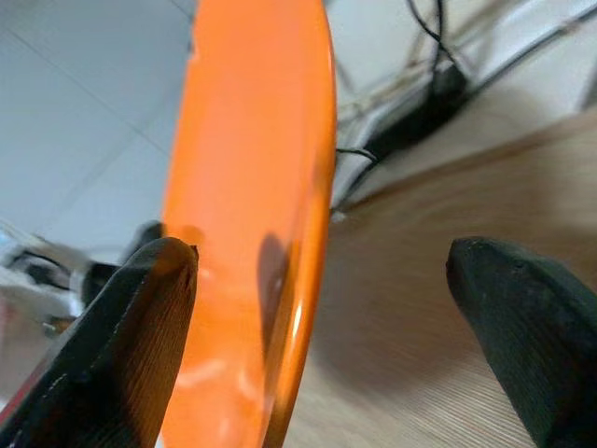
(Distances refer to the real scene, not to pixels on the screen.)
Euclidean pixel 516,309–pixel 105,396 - 2.9 inches
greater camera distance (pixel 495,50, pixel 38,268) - Pixel 38,268
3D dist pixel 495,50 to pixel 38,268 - 29.0 inches
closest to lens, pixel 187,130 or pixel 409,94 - Pixel 187,130
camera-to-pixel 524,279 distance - 2.8 inches
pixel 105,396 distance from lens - 2.2 inches
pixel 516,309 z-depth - 2.8 inches
